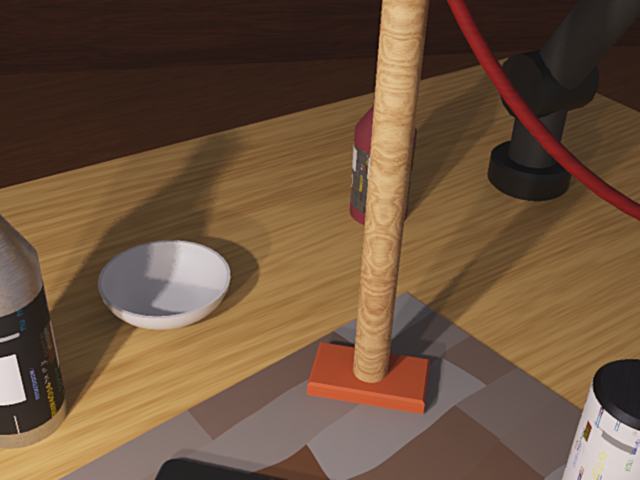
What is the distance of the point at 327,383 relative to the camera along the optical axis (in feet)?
2.147

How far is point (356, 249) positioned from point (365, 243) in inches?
9.93

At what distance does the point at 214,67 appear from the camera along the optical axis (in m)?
2.826

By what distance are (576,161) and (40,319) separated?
384 millimetres

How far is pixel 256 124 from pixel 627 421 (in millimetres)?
699

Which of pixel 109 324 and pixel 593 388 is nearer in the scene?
pixel 593 388

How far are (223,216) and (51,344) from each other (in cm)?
32.3

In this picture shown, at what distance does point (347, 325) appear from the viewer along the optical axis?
0.739 m

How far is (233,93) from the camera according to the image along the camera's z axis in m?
2.650

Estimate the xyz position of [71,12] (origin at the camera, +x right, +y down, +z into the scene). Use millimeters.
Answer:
(-813, -744, 2641)

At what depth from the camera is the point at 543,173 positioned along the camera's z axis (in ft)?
3.021

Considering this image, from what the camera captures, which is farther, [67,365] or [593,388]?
[67,365]

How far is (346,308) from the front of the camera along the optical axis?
76.1cm

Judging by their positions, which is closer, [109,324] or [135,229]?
[109,324]

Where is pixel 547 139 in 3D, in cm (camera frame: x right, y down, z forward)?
(14.7, -6.5, 52.2)

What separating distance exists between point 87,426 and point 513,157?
567mm

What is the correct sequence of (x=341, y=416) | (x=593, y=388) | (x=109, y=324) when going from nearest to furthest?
1. (x=593, y=388)
2. (x=341, y=416)
3. (x=109, y=324)

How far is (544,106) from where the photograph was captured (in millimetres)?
867

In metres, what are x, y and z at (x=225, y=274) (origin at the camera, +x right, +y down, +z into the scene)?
(-0.088, 0.032, 0.750)

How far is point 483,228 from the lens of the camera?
34.85 inches

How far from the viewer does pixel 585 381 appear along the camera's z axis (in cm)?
69.1

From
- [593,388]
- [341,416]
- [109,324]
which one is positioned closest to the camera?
[593,388]

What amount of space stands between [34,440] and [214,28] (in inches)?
91.91
